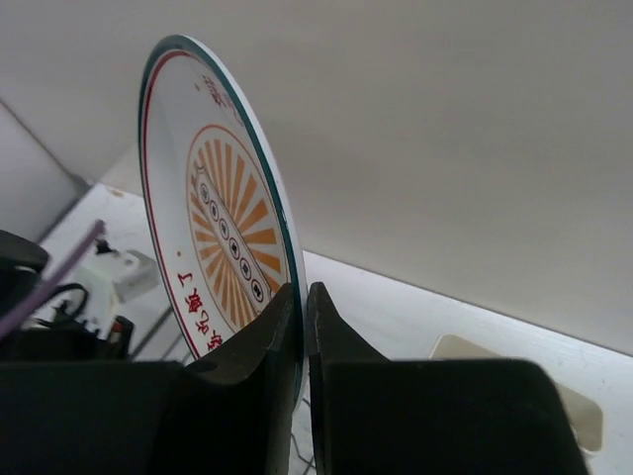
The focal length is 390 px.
The raised sunburst plate at (213, 247) has a depth from the camera of 9 inches.
Point (41, 40) has a depth from the camera of 17 inches.
Point (529, 28) has a depth from the camera of 9 inches.
Point (190, 243) has a depth from the camera of 10 inches.
Point (351, 150) has a depth from the camera of 14 inches.
Point (570, 401) has a depth from the camera of 12 inches.
